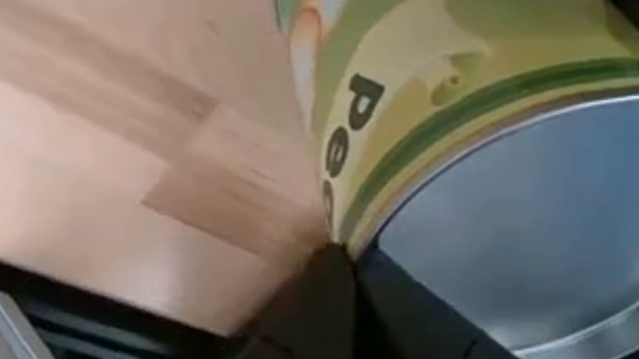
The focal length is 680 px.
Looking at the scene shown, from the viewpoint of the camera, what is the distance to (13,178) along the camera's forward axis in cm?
19.7

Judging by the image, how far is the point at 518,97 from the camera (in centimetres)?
9.3

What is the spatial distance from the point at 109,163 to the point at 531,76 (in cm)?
13.9

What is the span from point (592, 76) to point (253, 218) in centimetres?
14.5

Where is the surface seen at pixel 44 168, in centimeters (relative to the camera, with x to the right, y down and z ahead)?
(-8.1, -0.3, 19.6)

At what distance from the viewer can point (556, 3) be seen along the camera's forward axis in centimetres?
10.8

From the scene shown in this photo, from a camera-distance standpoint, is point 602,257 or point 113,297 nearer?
point 602,257

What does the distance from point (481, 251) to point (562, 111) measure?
0.047m

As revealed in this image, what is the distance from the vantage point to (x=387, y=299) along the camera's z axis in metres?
0.083

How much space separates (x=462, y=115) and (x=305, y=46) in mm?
53

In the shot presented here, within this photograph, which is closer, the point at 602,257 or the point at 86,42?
the point at 602,257

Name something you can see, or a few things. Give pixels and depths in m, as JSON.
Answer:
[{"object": "green can", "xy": [460, 55], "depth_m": 0.102}]

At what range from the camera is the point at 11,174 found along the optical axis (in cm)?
19.5

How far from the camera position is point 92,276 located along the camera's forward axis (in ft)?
0.757

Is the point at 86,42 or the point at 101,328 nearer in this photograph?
the point at 86,42

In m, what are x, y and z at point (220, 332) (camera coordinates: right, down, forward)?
(-0.038, 0.059, 0.263)

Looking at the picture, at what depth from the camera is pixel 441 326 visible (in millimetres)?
75

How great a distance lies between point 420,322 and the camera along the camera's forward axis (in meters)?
0.076
